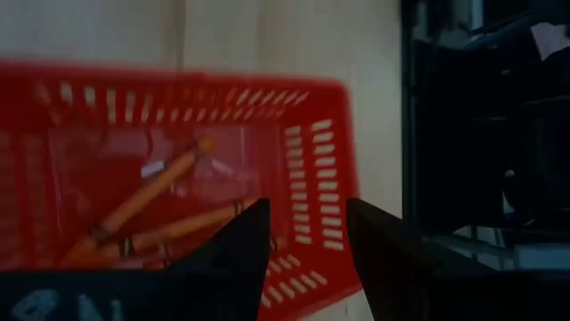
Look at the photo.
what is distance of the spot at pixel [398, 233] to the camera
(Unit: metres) Close to 0.076 metres.
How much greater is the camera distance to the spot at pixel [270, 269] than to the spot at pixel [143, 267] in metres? Close to 0.028 metres.
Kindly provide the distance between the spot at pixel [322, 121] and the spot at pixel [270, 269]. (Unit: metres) Somewhere around 0.096 metres.
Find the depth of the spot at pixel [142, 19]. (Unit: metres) Roughly 0.157 metres.
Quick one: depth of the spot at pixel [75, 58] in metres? Somewhere near 0.141 metres.
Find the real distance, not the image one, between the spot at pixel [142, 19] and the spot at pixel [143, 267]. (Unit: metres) It's about 0.134 metres.
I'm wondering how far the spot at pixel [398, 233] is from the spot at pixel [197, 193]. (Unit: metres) I get 0.124 metres.
